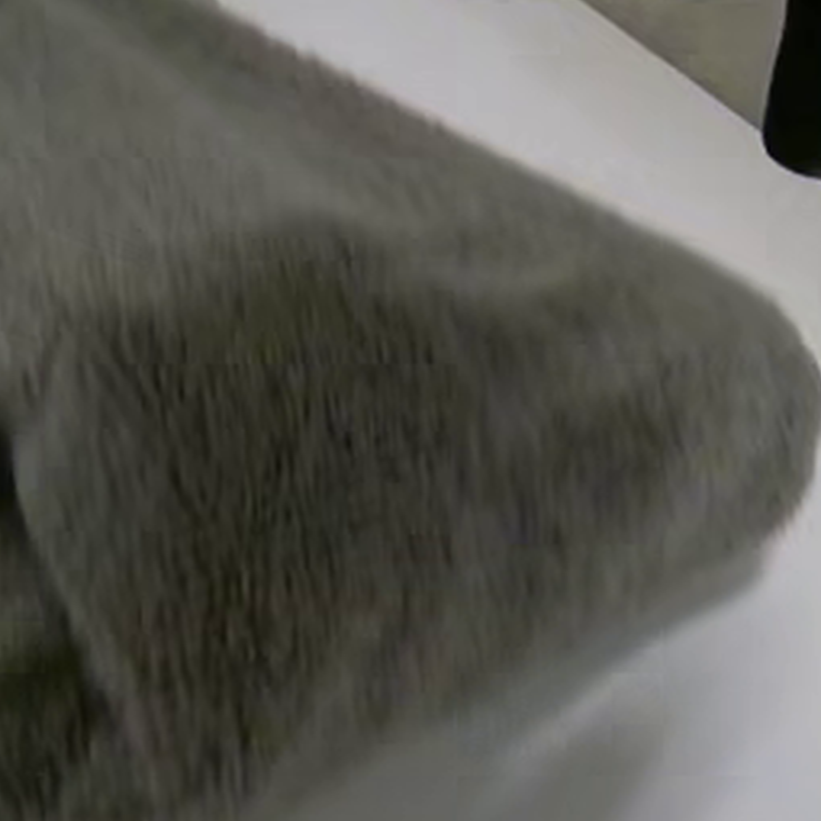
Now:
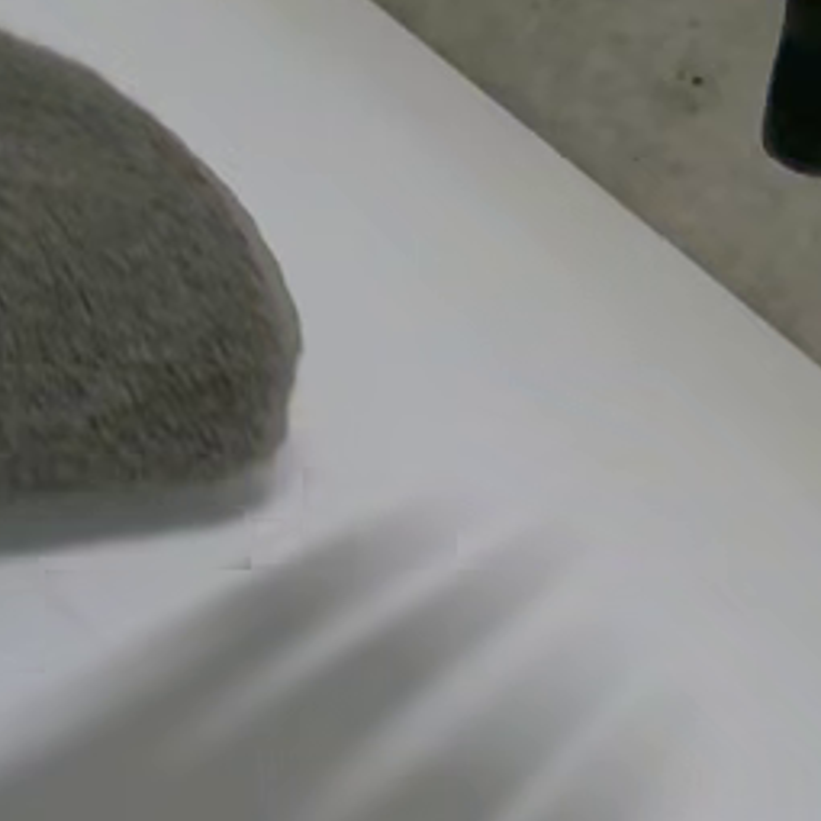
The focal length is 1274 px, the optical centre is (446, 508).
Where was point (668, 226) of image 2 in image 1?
out of view
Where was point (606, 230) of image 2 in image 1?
out of view
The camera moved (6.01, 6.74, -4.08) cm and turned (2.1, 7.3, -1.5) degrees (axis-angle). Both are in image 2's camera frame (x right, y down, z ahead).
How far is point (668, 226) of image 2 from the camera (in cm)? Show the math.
In image 1: out of view, so can't triangulate
Depth ~ 71.4 cm
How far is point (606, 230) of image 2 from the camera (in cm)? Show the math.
In image 1: out of view, so can't triangulate
Depth ~ 65.9 cm
